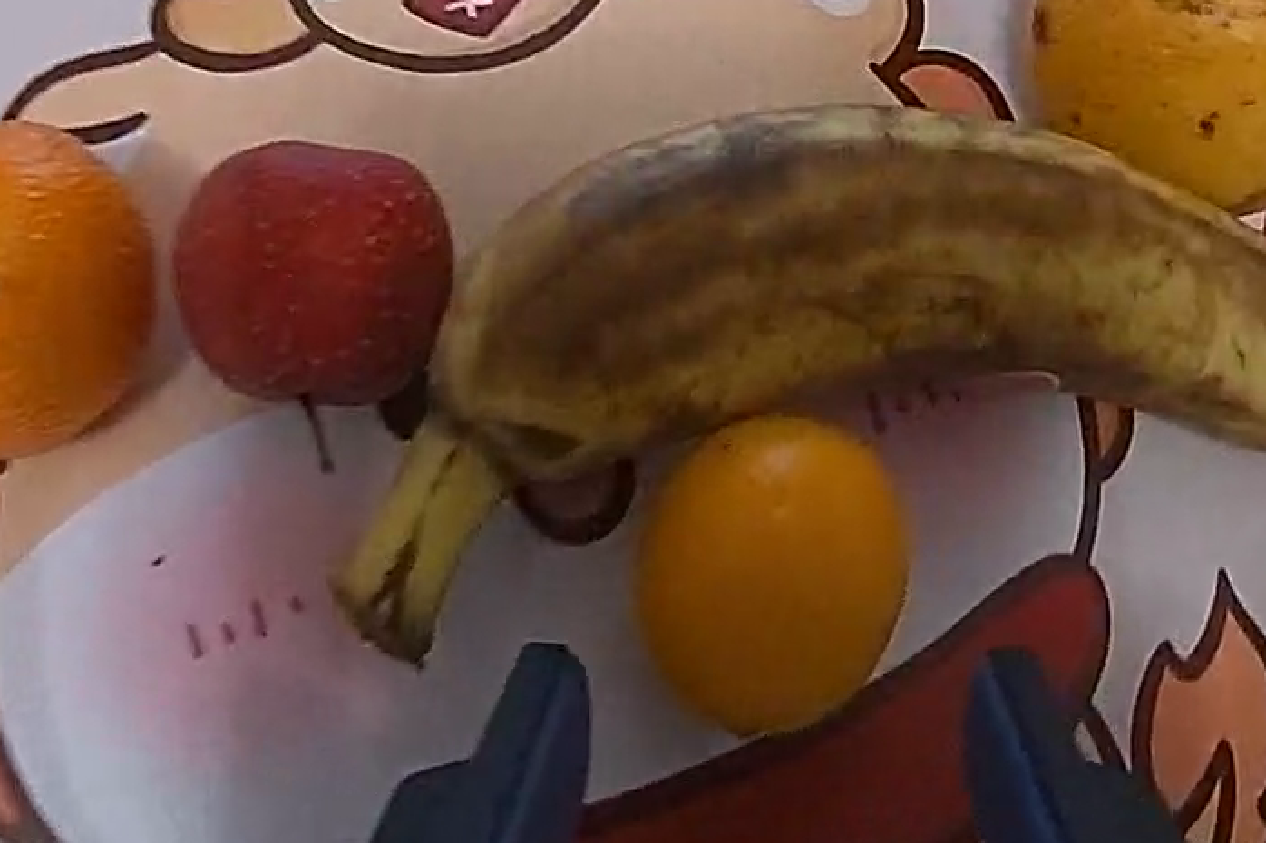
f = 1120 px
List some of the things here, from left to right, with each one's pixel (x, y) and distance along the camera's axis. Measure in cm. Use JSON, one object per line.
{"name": "red apple", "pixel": [307, 271], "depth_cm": 10.9}
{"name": "yellow orange fruit", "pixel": [771, 571], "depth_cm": 12.0}

